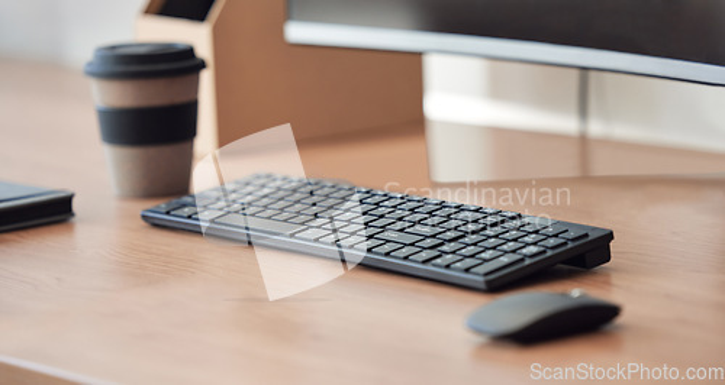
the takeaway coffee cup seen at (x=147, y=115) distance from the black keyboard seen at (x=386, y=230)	289 millimetres
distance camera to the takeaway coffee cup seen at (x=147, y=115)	1214 millimetres
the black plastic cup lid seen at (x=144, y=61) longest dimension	95 millimetres
